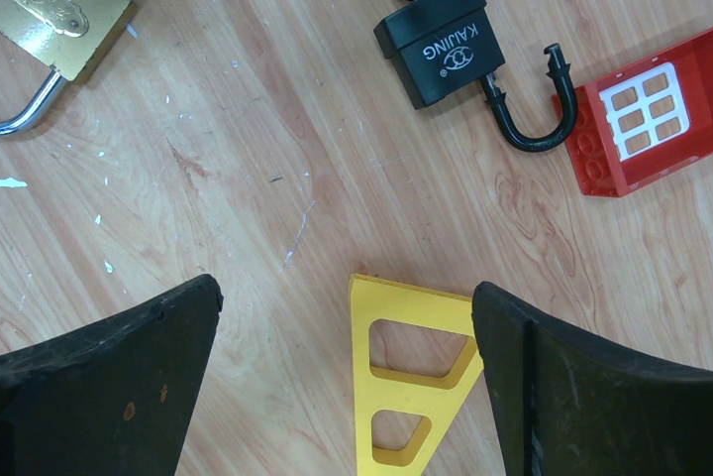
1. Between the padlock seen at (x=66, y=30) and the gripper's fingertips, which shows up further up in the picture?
In the picture, the padlock seen at (x=66, y=30) appears further up.
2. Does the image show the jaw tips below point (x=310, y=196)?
Yep.
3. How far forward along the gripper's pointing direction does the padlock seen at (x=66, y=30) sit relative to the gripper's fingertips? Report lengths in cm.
Still 12.2 cm.
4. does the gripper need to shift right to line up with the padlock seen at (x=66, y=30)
Nope
